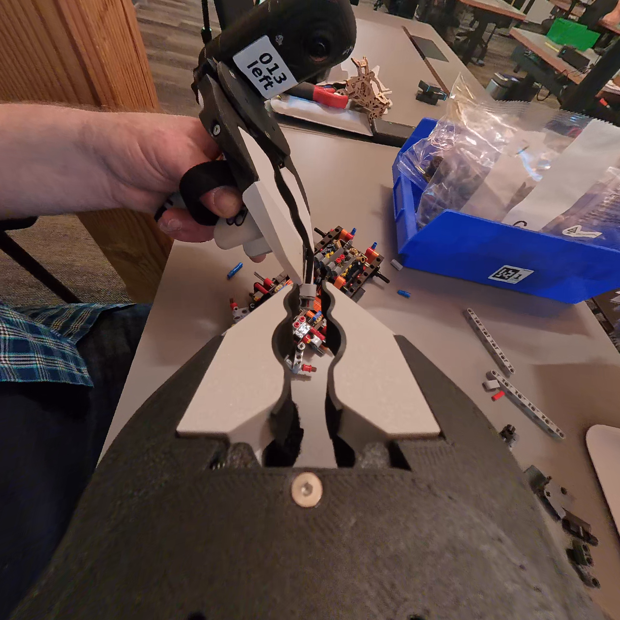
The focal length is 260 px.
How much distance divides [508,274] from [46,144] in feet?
1.567

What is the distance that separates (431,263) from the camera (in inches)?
13.50

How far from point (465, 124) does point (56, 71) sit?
0.548 m

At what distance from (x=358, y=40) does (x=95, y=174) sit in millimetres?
1115

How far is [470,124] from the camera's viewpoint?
338 millimetres

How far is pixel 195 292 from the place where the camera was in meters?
0.286

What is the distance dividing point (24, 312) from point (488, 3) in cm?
452.9

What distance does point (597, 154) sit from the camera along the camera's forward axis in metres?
0.217

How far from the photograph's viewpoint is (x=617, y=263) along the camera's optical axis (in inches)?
11.61

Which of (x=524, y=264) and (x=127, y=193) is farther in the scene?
(x=524, y=264)

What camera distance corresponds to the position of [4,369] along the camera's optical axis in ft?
0.653

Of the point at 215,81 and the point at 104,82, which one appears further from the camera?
the point at 104,82

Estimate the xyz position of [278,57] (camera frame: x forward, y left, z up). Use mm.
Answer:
(175, 21, 170)

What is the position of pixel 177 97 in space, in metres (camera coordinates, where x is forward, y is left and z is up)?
(1.987, 1.015, 1.622)

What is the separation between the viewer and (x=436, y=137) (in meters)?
0.339

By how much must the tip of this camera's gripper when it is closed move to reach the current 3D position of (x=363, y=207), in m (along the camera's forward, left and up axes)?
(0.259, -0.084, 0.147)

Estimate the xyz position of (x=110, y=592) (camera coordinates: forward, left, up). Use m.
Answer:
(0.038, 0.029, -0.041)

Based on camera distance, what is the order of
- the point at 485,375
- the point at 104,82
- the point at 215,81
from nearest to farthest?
the point at 215,81 → the point at 485,375 → the point at 104,82

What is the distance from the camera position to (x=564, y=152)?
0.223 m

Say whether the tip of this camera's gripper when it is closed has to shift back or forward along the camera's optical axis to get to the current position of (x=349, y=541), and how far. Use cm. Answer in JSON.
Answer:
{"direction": "back", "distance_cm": 10.9}

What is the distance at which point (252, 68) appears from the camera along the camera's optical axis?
183 millimetres

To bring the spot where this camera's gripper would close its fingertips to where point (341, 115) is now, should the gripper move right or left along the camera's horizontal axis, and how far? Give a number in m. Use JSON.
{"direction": "right", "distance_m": 0.064}

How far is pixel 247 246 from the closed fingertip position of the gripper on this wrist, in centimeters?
8.8

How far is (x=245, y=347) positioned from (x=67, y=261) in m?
1.475

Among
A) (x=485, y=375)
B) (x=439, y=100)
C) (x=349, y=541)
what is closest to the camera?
(x=349, y=541)

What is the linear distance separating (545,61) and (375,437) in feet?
10.375

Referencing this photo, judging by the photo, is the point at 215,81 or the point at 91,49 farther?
the point at 91,49
